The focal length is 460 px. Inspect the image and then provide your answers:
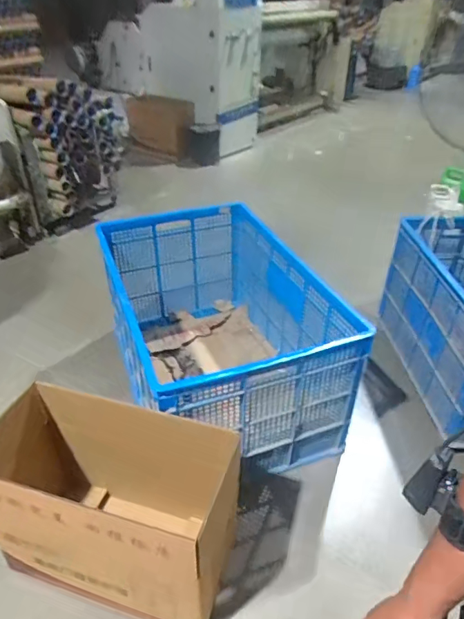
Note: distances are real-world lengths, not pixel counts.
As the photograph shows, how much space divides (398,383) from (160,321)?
107.7 centimetres

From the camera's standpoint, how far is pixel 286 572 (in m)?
1.359

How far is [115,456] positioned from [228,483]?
342 millimetres

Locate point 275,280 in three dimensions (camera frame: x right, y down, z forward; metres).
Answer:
(0.170, -0.111, 1.769)

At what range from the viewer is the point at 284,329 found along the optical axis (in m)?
1.909

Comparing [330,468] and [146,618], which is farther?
[330,468]

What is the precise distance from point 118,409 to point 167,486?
0.313 meters

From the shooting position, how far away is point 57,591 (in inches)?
46.12

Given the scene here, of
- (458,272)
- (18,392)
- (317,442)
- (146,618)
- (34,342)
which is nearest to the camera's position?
(146,618)

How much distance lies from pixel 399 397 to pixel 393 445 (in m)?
0.187

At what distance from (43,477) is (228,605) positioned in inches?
24.89

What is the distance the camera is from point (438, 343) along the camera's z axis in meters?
1.739

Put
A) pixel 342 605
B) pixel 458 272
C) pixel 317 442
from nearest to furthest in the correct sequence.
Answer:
pixel 342 605 → pixel 317 442 → pixel 458 272

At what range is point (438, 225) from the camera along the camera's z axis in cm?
208.9

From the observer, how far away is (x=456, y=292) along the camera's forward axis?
1.610 metres

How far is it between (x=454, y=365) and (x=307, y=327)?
0.530m

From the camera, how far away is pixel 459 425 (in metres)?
1.558

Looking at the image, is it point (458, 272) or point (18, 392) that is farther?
point (458, 272)

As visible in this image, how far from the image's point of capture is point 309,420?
1.462 m

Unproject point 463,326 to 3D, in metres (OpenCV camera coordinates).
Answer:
(0.810, 0.059, 1.596)

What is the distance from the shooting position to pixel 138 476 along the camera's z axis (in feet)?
4.380

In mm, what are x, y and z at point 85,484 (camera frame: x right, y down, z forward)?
(-450, 537, 1401)

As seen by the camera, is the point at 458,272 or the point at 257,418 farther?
the point at 458,272
